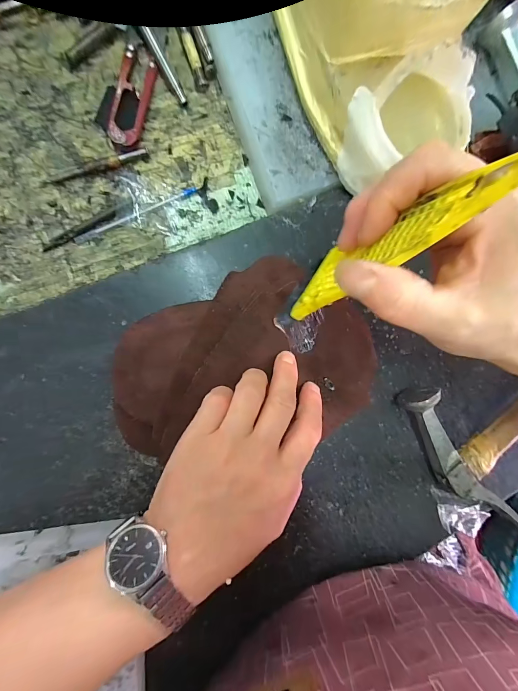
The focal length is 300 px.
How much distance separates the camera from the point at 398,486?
25.4 centimetres

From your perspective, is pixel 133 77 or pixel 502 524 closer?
pixel 133 77

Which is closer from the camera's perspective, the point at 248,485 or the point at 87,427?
the point at 248,485

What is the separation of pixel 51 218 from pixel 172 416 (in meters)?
0.17

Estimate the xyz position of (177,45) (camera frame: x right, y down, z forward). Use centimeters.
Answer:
(-6.4, -23.5, 23.8)

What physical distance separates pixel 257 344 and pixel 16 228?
0.634 feet

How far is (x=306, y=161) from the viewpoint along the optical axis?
0.757 ft

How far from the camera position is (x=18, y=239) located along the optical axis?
221mm

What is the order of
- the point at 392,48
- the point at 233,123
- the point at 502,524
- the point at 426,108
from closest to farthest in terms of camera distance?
the point at 392,48, the point at 426,108, the point at 233,123, the point at 502,524

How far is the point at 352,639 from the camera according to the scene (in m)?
0.18

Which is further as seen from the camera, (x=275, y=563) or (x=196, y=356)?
(x=275, y=563)

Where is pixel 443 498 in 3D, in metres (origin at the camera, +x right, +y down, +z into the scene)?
(0.155, 0.128, 0.255)

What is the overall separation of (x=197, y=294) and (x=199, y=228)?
6.6 centimetres

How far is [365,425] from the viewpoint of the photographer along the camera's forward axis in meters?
0.25

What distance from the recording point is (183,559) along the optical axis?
0.505 feet

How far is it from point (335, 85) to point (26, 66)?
0.720 feet

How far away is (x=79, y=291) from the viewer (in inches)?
8.01

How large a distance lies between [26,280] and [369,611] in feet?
1.08

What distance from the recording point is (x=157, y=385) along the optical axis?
0.679 ft

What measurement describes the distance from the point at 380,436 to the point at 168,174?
270 mm

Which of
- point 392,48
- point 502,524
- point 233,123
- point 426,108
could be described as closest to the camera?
point 392,48

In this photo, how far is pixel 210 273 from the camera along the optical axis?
0.722 ft

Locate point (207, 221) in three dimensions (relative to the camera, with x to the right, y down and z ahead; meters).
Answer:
(-0.042, -0.101, 0.248)
